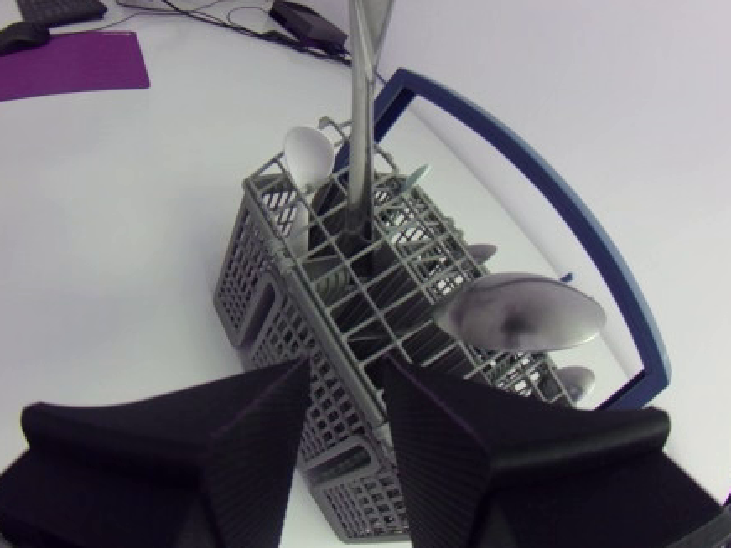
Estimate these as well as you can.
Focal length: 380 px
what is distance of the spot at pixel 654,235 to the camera 496mm or so.
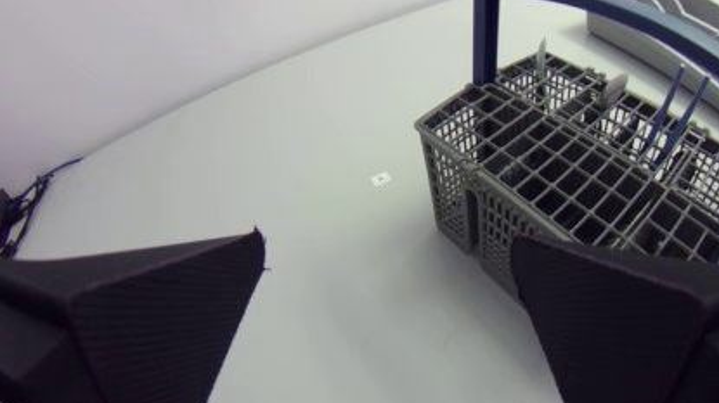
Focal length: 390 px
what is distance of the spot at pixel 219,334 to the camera 82mm or so.
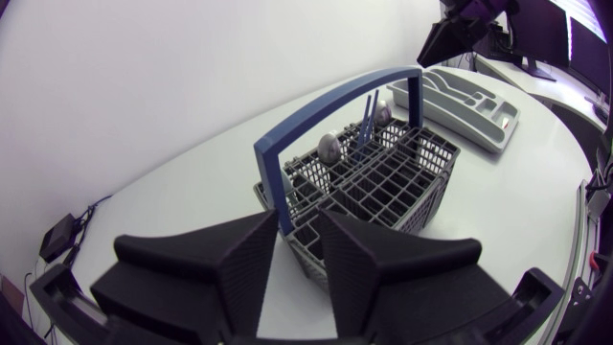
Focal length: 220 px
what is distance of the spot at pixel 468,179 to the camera 307mm or so.
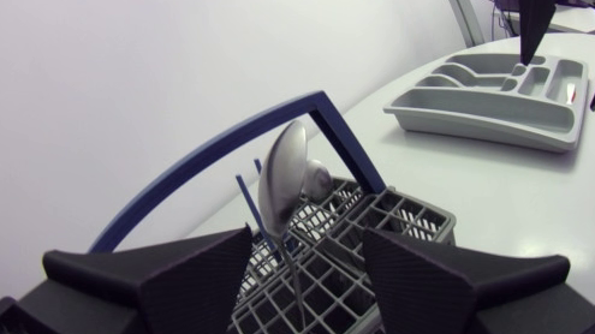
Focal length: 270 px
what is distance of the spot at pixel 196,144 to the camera 622mm or so.
